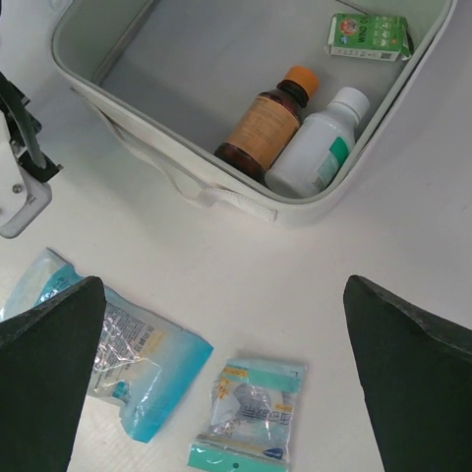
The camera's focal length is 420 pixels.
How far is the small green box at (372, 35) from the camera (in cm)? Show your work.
True size ≈ 6.8 cm
Endpoints: (329, 31), (409, 40)
Apparent size = sqrt((409 - 329)^2 + (40 - 31)^2) = 81 px
Depth = focal length * true size / apparent size = 420 * 6.8 / 81 = 35.3 cm
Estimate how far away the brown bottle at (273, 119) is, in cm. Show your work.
True size ≈ 4.1 cm
Endpoints: (251, 105), (294, 133)
Apparent size = sqrt((294 - 251)^2 + (133 - 105)^2) = 51 px
Depth = focal length * true size / apparent size = 420 * 4.1 / 51 = 33.8 cm
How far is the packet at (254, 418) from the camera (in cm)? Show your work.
True size ≈ 6.2 cm
Endpoints: (212, 411), (290, 424)
Apparent size = sqrt((290 - 212)^2 + (424 - 411)^2) = 79 px
Depth = focal length * true size / apparent size = 420 * 6.2 / 79 = 33.0 cm
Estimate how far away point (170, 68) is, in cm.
39.1
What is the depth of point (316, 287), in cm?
35.2
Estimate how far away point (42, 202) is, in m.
0.267
